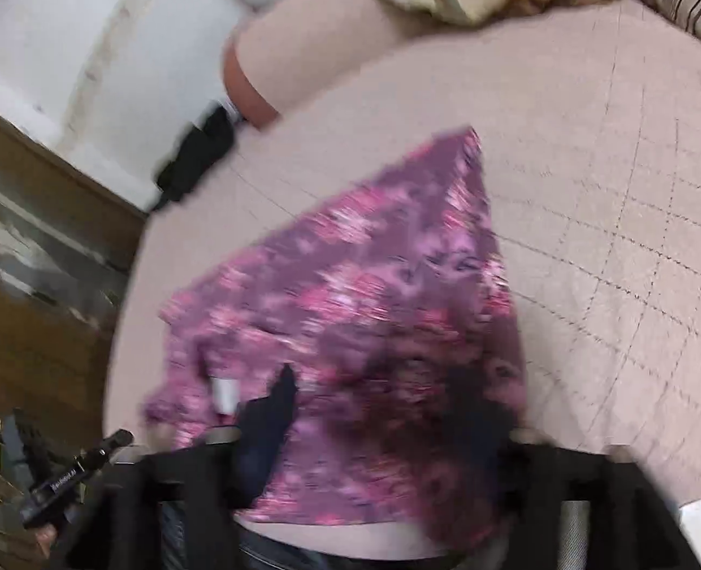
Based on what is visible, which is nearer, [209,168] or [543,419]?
[543,419]

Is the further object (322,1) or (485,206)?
(322,1)

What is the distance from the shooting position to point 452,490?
169 mm

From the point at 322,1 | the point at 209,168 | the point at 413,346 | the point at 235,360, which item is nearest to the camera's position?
the point at 413,346

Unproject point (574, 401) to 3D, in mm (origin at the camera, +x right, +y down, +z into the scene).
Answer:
(133, 71, 158)

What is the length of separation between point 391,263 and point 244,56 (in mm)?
632

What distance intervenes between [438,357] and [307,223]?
190mm

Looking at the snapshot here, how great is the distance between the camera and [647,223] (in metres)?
0.159

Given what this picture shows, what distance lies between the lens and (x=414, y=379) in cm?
20.6

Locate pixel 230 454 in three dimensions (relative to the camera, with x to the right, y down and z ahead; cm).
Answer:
(-3.2, 4.4, 7.5)

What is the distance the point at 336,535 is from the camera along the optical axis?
0.212 meters

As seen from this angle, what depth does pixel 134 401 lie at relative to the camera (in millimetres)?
503

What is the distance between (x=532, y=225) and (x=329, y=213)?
7.15 inches

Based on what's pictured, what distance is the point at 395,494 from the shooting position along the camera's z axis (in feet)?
0.628

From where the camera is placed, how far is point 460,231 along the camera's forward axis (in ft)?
0.693

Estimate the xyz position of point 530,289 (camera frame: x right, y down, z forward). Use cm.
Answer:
(12.1, 0.3, 20.0)

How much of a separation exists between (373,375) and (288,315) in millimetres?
109

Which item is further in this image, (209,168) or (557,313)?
(209,168)

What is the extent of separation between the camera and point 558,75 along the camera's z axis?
233 millimetres

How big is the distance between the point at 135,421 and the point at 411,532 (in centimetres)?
53.0

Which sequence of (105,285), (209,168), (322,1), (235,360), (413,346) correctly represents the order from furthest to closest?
(105,285), (209,168), (322,1), (235,360), (413,346)

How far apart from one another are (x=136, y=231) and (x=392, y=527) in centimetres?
142.3

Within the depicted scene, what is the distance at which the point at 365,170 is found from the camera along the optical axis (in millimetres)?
350
